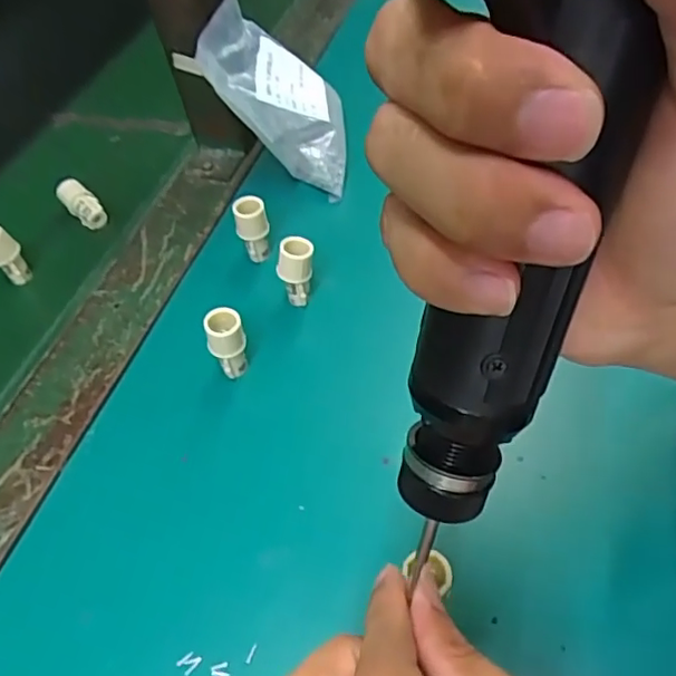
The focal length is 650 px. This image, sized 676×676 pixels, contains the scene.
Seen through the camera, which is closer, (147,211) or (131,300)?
(131,300)

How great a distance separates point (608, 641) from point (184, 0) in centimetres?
41.0

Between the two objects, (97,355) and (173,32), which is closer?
(97,355)

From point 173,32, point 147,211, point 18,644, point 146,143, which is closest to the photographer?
point 18,644

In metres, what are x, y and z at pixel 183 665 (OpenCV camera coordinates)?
(-0.064, 0.136, 0.273)

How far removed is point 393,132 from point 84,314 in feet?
1.04

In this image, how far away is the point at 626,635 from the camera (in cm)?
27.9

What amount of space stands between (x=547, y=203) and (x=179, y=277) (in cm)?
32.4

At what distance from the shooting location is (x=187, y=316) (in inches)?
15.46

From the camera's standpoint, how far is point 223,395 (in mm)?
358

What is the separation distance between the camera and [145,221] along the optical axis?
0.45 m

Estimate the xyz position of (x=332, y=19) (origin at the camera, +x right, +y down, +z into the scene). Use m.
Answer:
(-0.005, -0.295, 0.605)

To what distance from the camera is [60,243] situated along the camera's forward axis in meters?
0.48

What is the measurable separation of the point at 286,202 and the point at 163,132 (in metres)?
0.15

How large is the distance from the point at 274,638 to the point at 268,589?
0.82 inches

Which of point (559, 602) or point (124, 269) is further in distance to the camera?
point (124, 269)

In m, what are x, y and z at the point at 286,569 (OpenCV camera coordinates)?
(-0.023, 0.104, 0.294)

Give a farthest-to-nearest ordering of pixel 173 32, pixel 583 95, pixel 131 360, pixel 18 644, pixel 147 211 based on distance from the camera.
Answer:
pixel 147 211 > pixel 173 32 > pixel 131 360 > pixel 18 644 > pixel 583 95

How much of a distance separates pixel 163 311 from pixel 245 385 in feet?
0.25

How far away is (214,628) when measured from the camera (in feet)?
0.92

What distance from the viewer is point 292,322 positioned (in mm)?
389

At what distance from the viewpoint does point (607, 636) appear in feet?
0.92

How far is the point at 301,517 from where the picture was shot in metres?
0.31
